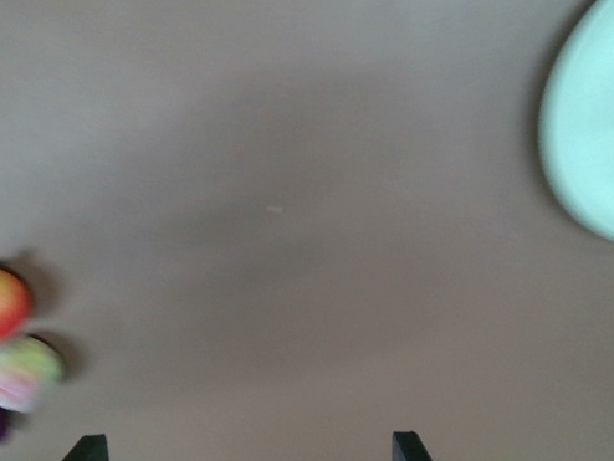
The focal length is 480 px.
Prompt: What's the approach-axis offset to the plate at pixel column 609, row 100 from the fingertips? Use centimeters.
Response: Roughly 21.2 centimeters ahead of the tips.

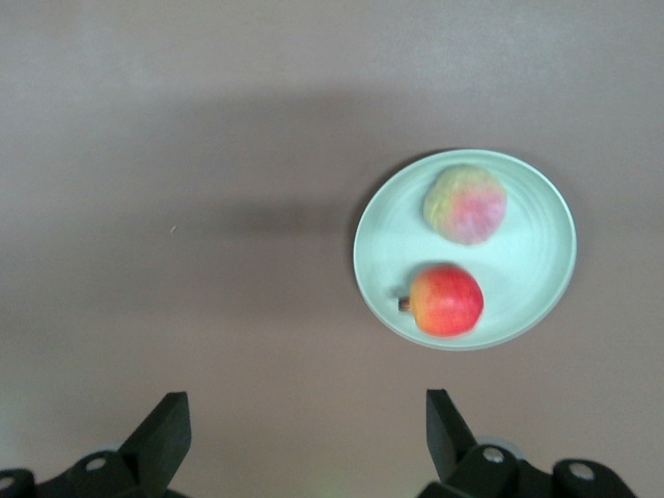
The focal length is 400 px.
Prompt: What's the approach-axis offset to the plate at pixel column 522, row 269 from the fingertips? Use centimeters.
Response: Roughly 27.2 centimeters ahead of the tips.

